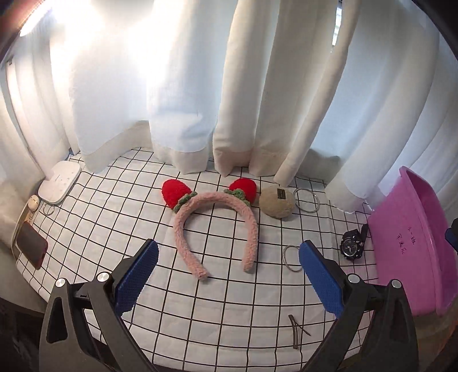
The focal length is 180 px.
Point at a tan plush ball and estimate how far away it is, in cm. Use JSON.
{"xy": [275, 199], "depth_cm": 33.6}
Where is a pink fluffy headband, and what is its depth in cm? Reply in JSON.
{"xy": [239, 197], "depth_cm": 32.9}
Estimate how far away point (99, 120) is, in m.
0.289
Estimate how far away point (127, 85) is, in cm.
29.3
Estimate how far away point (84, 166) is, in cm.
36.9
